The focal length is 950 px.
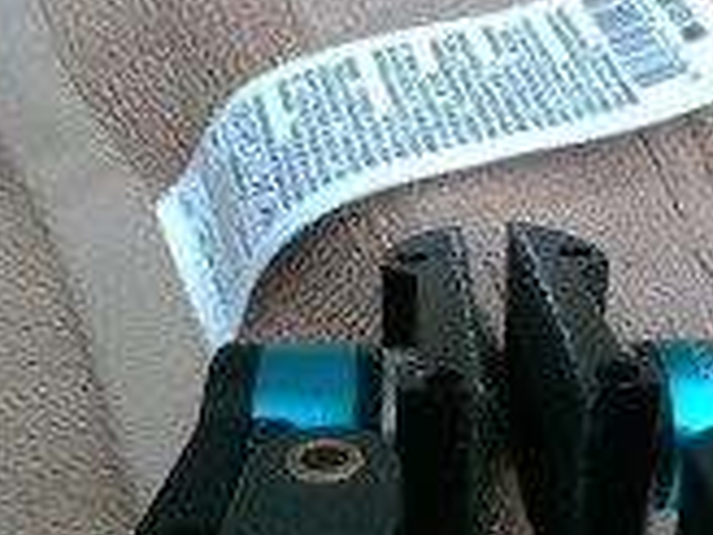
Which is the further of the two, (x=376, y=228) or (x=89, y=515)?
(x=376, y=228)

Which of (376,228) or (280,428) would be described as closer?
(280,428)

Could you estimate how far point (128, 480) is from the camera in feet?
0.429

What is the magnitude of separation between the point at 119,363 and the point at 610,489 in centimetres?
9.0

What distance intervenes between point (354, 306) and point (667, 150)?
2.46 inches

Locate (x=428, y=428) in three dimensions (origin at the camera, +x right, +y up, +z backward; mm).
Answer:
(6, -13, -78)

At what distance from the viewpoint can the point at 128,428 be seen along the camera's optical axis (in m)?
0.137

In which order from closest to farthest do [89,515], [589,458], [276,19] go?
[589,458], [89,515], [276,19]

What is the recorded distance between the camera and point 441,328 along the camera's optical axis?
3.42 inches

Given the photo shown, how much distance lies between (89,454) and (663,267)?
8.9cm

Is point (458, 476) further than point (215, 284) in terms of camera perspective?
No

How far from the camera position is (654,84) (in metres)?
0.163

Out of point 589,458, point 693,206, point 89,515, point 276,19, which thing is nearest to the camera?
point 589,458

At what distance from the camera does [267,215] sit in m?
0.152

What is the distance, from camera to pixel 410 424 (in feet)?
0.255

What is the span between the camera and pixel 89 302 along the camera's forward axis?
0.522ft

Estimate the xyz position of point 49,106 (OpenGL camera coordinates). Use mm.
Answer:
(-58, 30, -181)

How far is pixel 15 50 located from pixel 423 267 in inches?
4.85

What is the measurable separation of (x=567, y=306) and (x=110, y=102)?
117 millimetres

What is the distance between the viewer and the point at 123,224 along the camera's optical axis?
16.5 centimetres

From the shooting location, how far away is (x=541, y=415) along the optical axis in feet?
0.293

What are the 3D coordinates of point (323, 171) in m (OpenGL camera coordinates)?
(-0.005, 0.016, -0.155)

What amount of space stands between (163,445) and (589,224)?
7.3 centimetres
